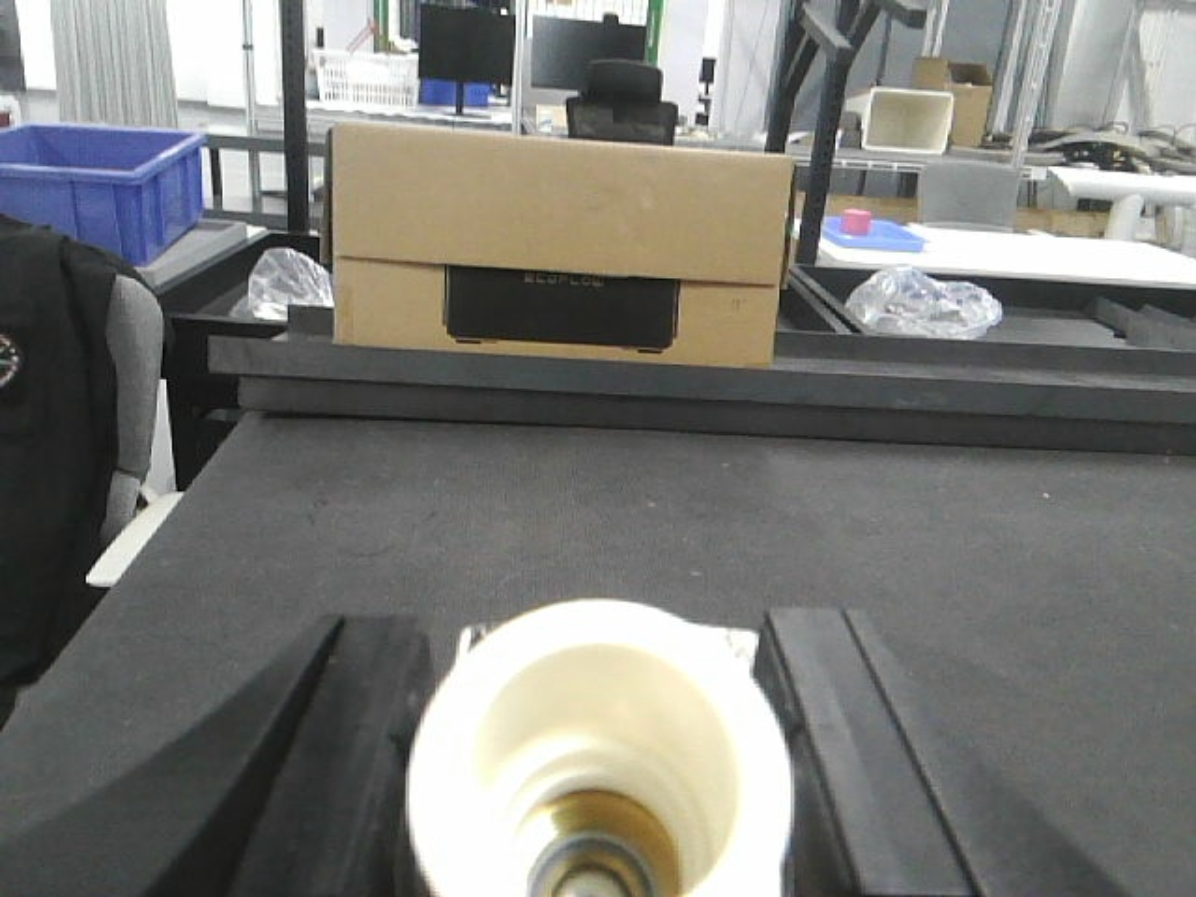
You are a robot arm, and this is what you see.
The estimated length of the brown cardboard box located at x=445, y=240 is 0.444m.
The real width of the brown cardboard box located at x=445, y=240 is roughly 0.209m.
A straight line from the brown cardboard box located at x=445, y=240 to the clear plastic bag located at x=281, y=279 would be 0.535m long.
